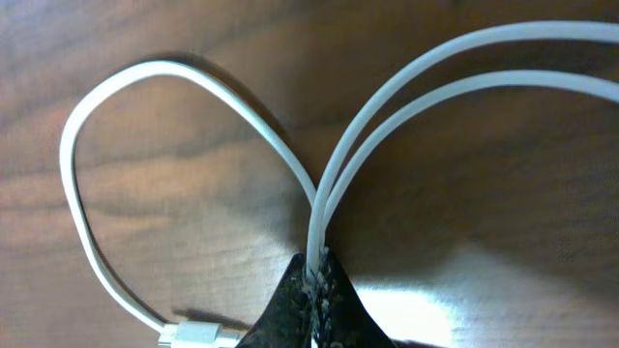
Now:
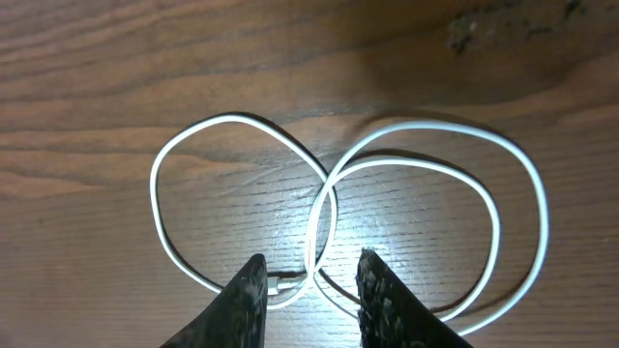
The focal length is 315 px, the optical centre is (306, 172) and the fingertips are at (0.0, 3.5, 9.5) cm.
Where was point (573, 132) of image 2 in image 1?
out of view
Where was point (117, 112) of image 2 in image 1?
[1, 159]
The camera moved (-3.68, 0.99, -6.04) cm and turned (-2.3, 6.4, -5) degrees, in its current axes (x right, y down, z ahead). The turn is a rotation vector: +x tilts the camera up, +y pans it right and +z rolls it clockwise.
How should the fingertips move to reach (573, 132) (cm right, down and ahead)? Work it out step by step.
In image 1: out of view, so can't triangulate
Estimated depth ≈ 13.1 cm
Right of the camera = (x − centre x) × depth / focal length = (573 − 306) × 13.1 / 315 = 11.1 cm
Down from the camera = (y − centre y) × depth / focal length = (132 − 172) × 13.1 / 315 = -1.7 cm
Offset = (right, down, depth) − fingertips = (11.1, -1.7, 13.1) − (0.0, 3.5, 9.5) = (11.1, -5.2, 3.6) cm
Between the fingers? no
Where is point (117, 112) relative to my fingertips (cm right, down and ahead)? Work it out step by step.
In image 1: (1, 159)
Lens distortion: small
Without the rotation = (1, 159) rotated by (2.3, -6.4, 5) degrees = (-74, 112)
Shift in x = -74 − 117 = -191 px
Pixels from centre = -74 − 306 = -380 px
Depth = (focal length × move right − pixels from centre × move ahead) / shift = (315 × (-3.68) − (-380) × (-6.04)) / (-191) = (-1159.2 − 2295.2) / (-191) = -3454.4 / (-191) = 18.1 cm
Right of the camera = (x − centre x) × depth / focal length = (117 − 306) × 18.1 / 315 = -10.9 cm
Down from the camera = (y − centre y) × depth / focal length = (112 − 172) × 18.1 / 315 = -3.4 cm
Offset = (right, down, depth) − fingertips = (-10.9, -3.4, 18.1) − (0.0, 3.5, 9.5) = (-10.9, -6.9, 8.6) cm
Between the fingers? no
